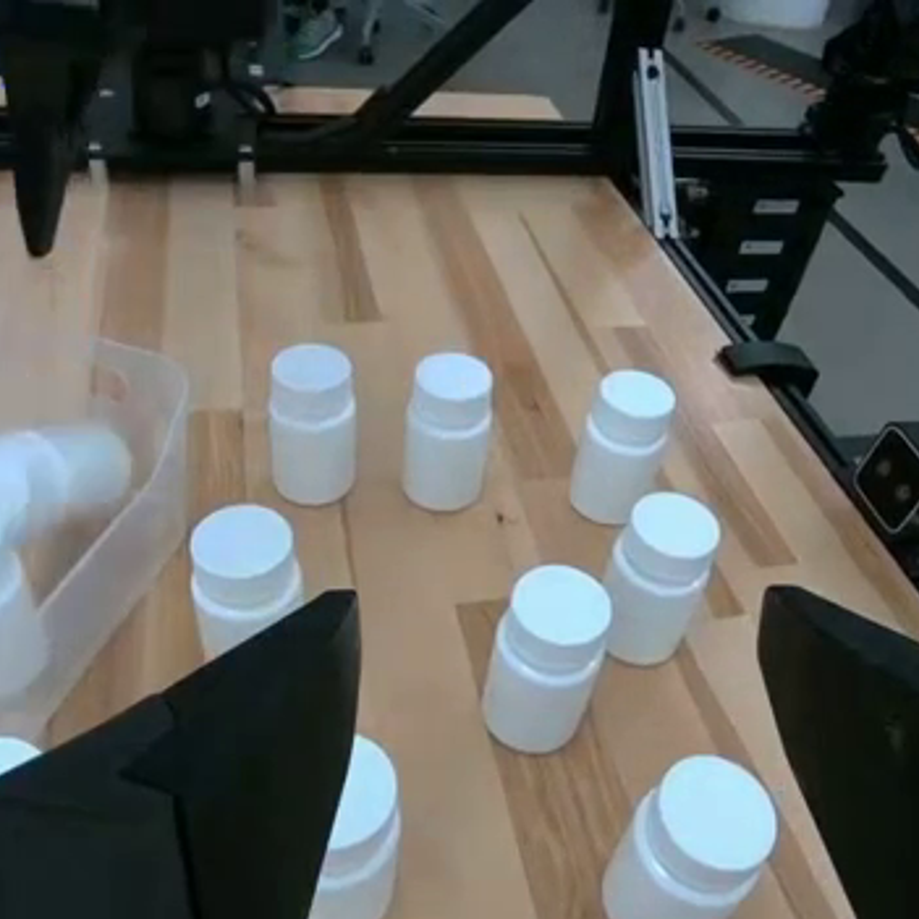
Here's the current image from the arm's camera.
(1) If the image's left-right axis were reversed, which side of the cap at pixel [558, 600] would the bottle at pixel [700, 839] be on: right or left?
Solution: Left.
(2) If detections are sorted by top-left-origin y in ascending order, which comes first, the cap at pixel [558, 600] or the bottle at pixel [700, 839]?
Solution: The cap.
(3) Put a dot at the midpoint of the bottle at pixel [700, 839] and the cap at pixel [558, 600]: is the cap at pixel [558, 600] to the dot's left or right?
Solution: Left.
